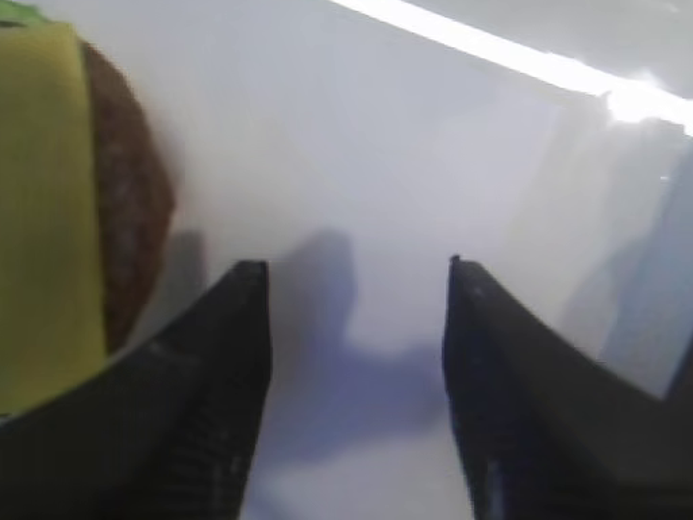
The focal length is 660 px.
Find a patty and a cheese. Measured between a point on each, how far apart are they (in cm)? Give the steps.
Patty: at (134, 189), depth ≈ 14.0 cm
Cheese: at (14, 300), depth ≈ 13.8 cm
Offset across the image ≈ 3.3 cm
Depth offset = 14.0 - 13.8 = 0.2 cm
Total distance = √(offset across the image² + depth offset²) = √(3.3² + 0.2²) = 3.3 cm
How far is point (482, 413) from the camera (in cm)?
9.5
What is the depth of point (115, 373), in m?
0.079
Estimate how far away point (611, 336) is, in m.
0.181
